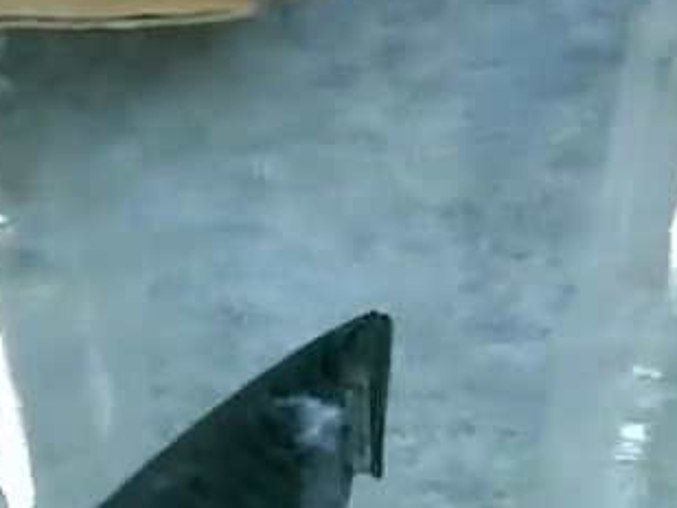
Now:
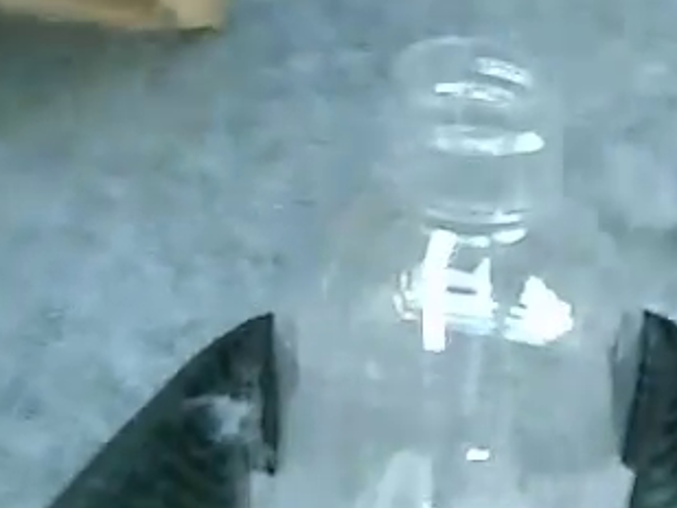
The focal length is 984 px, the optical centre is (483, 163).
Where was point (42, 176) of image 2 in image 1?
[186, 167]
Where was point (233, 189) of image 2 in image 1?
[404, 141]
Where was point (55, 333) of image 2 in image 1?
[250, 332]
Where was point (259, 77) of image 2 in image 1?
out of view
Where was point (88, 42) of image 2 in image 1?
hidden
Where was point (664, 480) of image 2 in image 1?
on the gripper
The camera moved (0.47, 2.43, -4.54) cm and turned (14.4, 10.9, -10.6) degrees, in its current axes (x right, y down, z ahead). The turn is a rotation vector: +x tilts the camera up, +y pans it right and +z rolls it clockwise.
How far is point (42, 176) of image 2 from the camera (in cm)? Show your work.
In image 1: (186, 167)
Lens distortion: small
Corrected for the turn = (186, 167) rotated by (-14.4, -10.9, 10.6) degrees = (-64, 349)
Shift in y = 349 - 176 = 173 px
Pixels from centre = 349 - 163 = 186 px
Depth = (focal length * move down - pixels from centre * move ahead) / shift = (984 * 2.43 - 186 * (-4.54)) / 173 = (2391.12 - (-844.44)) / 173 = 3235.56 / 173 = 18.7 cm
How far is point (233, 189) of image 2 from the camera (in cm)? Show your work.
In image 1: (404, 141)
Lens distortion: small
Corrected for the turn = (404, 141) rotated by (-14.4, -10.9, 10.6) degrees = (188, 362)
Shift in y = 362 - 189 = 173 px
Pixels from centre = 362 - 163 = 199 px
Depth = (focal length * move down - pixels from centre * move ahead) / shift = (984 * 2.43 - 199 * (-4.54)) / 173 = (2391.12 - (-903.46)) / 173 = 3294.58 / 173 = 19.0 cm
